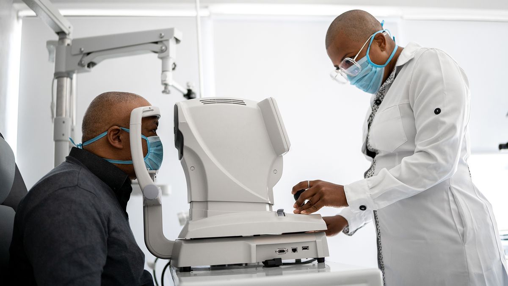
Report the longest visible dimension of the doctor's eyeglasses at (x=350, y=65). 0.18 m.
